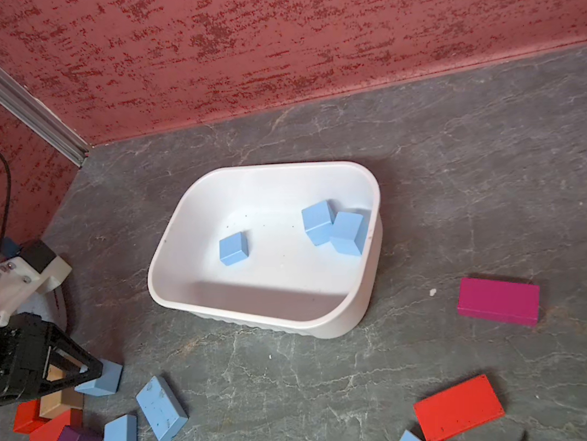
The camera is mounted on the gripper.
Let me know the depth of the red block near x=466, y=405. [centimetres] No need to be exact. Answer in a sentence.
Seen from the camera, the red block near x=466, y=405 lies at a depth of 28 centimetres.

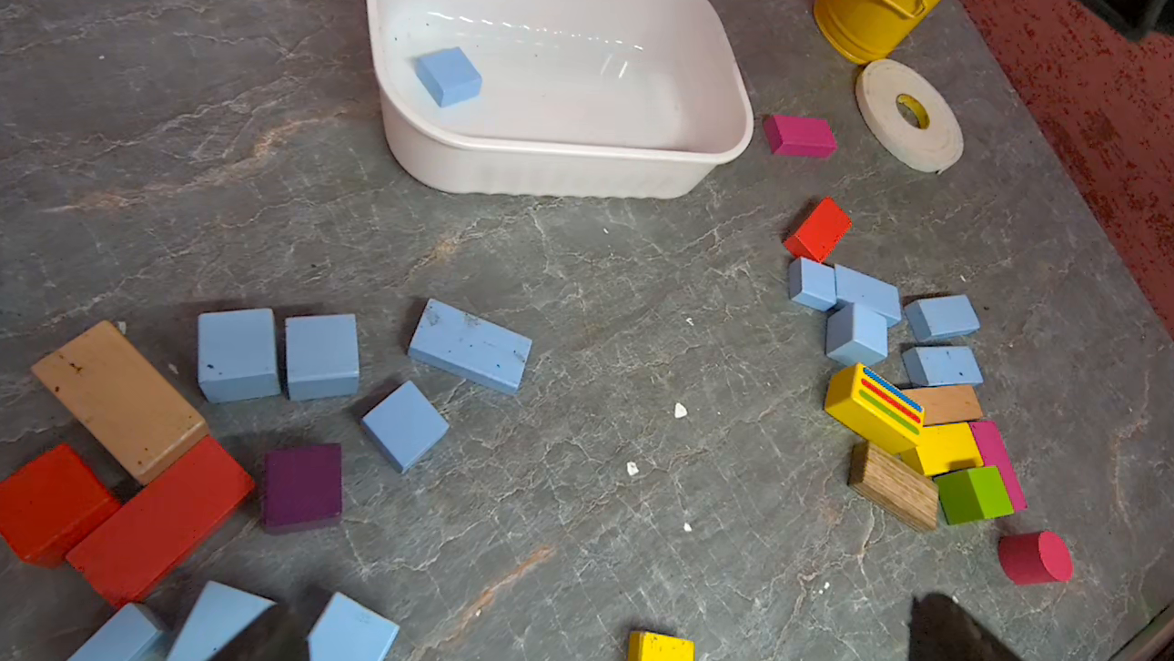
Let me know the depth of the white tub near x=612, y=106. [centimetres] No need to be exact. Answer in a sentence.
Seen from the camera, the white tub near x=612, y=106 lies at a depth of 46 centimetres.

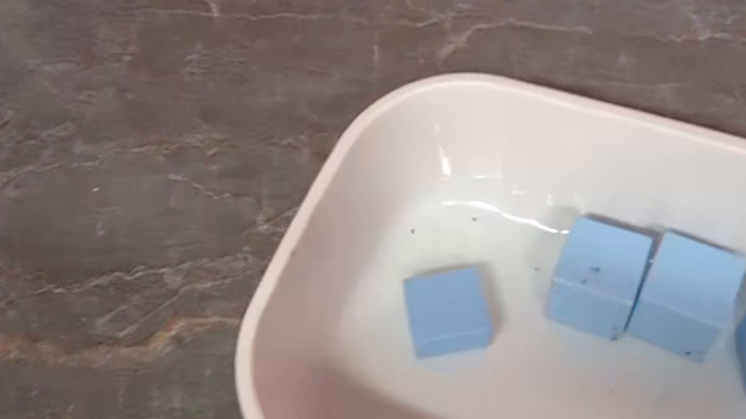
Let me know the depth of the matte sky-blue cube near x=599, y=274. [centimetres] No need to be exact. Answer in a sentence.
Seen from the camera, the matte sky-blue cube near x=599, y=274 lies at a depth of 28 centimetres.

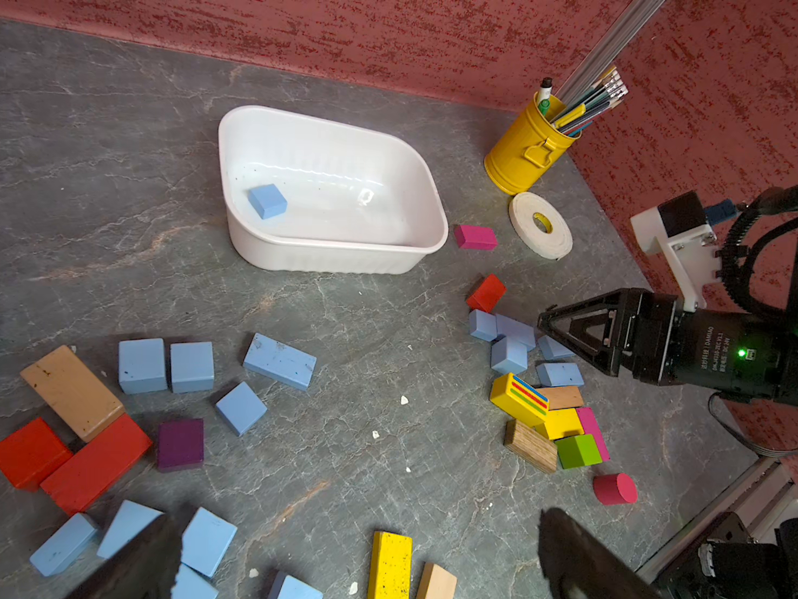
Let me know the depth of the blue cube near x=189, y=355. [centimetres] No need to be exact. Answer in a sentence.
Seen from the camera, the blue cube near x=189, y=355 lies at a depth of 29 centimetres.

